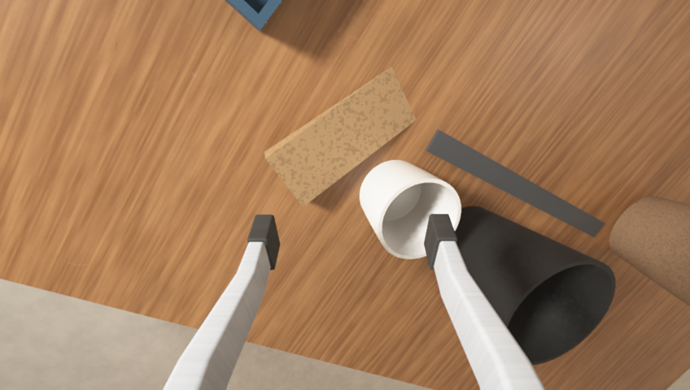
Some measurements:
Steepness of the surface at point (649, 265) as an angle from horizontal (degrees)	83
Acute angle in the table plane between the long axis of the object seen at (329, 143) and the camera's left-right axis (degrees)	31
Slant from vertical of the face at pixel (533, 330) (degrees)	7
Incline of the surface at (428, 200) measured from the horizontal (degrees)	86
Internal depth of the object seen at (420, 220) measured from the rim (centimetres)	4.6
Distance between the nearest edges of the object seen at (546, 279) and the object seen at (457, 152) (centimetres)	2.1
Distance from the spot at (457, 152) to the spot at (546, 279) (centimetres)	12.1
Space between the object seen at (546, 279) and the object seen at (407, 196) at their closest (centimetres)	2.5
